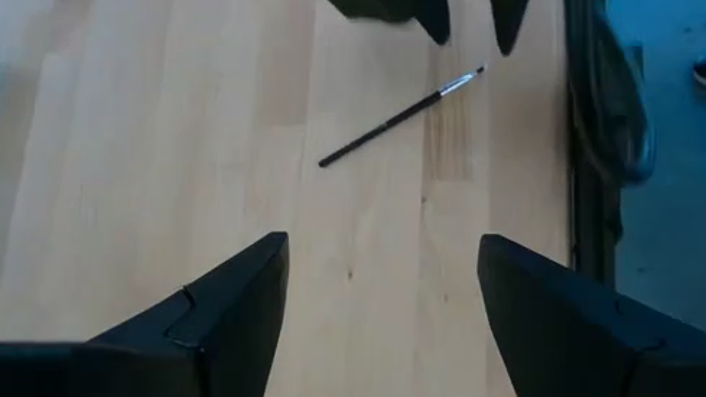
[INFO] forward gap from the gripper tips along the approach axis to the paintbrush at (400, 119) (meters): 0.249
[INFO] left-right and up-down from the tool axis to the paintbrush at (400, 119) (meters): 0.035 right, then 0.027 down
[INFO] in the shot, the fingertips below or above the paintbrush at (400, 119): below
